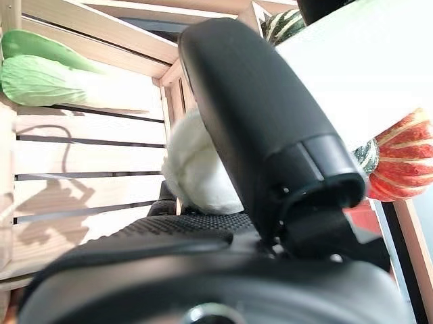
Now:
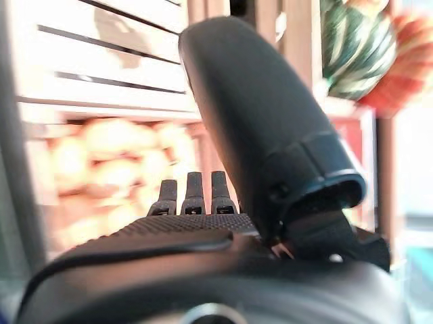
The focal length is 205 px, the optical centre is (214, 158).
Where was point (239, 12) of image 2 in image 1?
hidden
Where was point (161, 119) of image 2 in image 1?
hidden
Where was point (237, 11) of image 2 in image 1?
hidden
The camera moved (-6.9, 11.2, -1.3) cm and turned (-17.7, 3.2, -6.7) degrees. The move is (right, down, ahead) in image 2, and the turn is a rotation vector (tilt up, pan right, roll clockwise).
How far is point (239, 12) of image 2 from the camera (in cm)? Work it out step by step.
In image 1: hidden, so can't triangulate
Depth ~ 40.0 cm
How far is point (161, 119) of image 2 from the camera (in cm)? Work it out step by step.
In image 1: hidden, so can't triangulate
Depth ~ 37.9 cm
